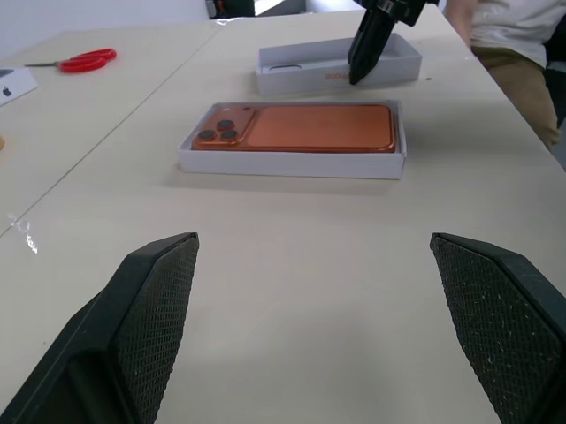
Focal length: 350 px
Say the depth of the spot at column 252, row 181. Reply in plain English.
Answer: Measured from the camera, the spot at column 252, row 181 is 26.7cm away.
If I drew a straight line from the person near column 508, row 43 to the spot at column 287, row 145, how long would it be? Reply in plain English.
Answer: The 3D distance between the person near column 508, row 43 and the spot at column 287, row 145 comes to 103.1cm.
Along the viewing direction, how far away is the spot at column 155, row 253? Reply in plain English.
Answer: As far as I can tell, the spot at column 155, row 253 is 7.8cm from the camera.
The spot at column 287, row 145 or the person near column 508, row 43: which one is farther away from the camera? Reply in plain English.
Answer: Ranking the spot at column 287, row 145 and the person near column 508, row 43 by depth, the farther comes out as the person near column 508, row 43.
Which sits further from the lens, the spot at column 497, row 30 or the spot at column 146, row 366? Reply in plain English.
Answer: Ranking the spot at column 146, row 366 and the spot at column 497, row 30 by depth, the farther comes out as the spot at column 497, row 30.
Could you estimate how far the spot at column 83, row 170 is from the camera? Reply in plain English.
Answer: Along the camera's viewing axis, the spot at column 83, row 170 is 30.1cm out.
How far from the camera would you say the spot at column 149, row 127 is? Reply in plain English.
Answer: From the lens, the spot at column 149, row 127 is about 35.2cm away.
